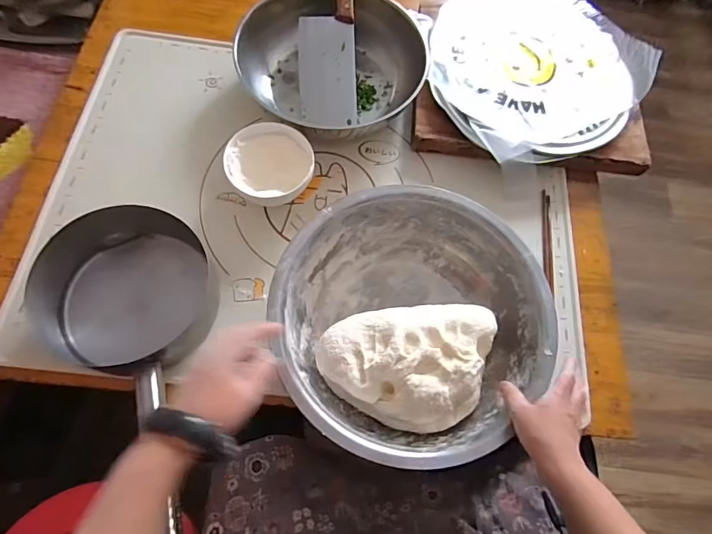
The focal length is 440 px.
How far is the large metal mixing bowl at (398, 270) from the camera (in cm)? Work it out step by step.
Edges: (267, 319), (557, 319)
Real size ≈ 37.7 cm
Size in pixels = 557 - 267 = 290 px
Depth = focal length × real size / size in pixels = 440 × 37.7 / 290 = 57.2 cm
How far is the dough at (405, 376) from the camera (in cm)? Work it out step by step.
Edges: (313, 350), (490, 350)
Real size ≈ 22.2 cm
Size in pixels = 490 - 313 = 177 px
Depth = focal length × real size / size in pixels = 440 × 22.2 / 177 = 55.2 cm
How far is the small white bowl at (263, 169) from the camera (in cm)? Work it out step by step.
Edges: (222, 162), (314, 162)
Real size ≈ 14.0 cm
Size in pixels = 314 - 222 = 92 px
Depth = focal length × real size / size in pixels = 440 × 14.0 / 92 = 67.0 cm
